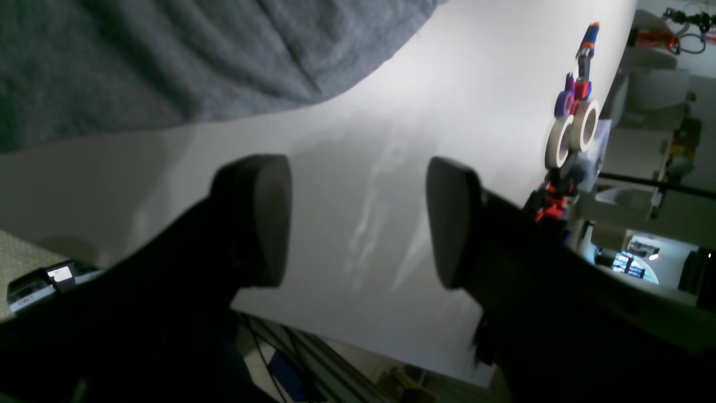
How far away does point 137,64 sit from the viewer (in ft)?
0.464

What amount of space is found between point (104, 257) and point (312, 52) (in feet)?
0.547

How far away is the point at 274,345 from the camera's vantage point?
0.697m

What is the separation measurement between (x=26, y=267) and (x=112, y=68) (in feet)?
2.837

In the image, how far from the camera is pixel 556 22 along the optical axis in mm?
518

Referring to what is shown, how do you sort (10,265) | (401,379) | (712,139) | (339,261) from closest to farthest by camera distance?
(339,261) → (10,265) → (401,379) → (712,139)

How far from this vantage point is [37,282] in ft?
2.198

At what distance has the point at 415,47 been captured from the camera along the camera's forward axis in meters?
0.278

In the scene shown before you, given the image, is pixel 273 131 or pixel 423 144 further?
pixel 423 144

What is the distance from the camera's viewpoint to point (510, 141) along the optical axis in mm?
505

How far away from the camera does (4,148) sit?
0.388 feet

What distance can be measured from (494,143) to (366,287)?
29.8 centimetres

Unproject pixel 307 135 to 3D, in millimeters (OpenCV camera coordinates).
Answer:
(-37, -48, 221)

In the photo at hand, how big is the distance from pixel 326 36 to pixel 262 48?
0.048 m

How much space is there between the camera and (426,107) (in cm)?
31.6

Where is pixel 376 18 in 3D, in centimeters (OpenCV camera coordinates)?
(1.4, -13.9, 23.2)

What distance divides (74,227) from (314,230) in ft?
0.482

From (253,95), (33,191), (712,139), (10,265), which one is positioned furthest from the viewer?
(712,139)

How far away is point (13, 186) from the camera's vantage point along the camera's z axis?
0.123 metres

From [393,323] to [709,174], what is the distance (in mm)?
3963

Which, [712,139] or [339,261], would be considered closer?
[339,261]

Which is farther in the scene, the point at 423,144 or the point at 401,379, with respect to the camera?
the point at 401,379

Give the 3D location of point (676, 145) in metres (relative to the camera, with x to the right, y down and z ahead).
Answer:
(2.959, -0.523, 2.807)
